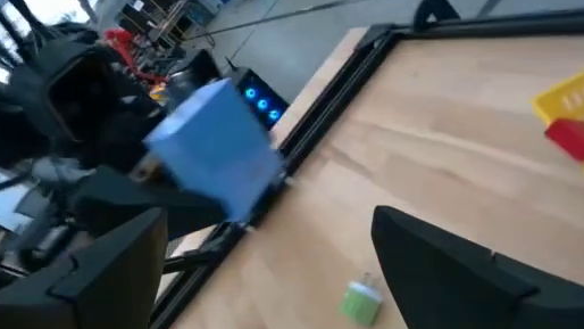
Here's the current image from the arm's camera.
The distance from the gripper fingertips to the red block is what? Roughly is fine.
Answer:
Right now, the red block is 0.27 m from the gripper tips.
